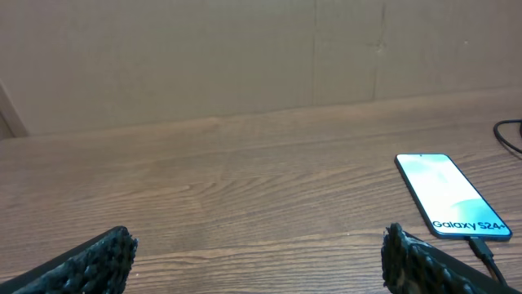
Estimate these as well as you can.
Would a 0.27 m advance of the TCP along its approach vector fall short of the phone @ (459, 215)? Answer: No.
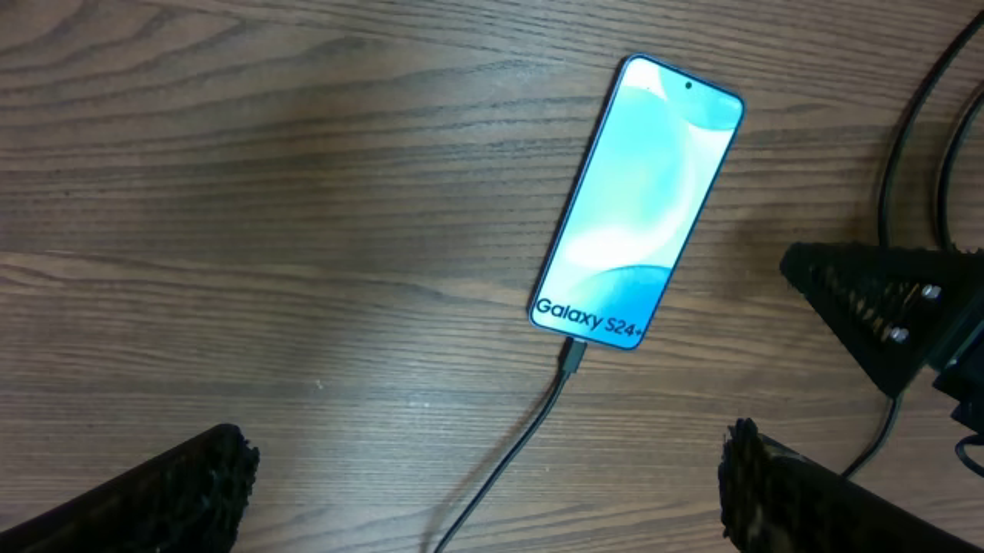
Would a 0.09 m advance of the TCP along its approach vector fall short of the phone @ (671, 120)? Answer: Yes.
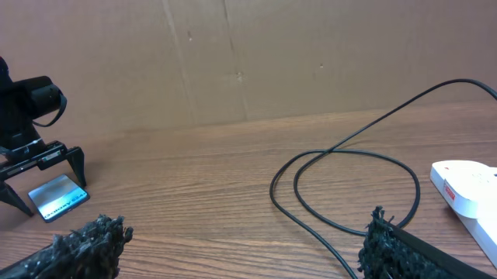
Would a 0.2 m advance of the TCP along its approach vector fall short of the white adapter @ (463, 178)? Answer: No.
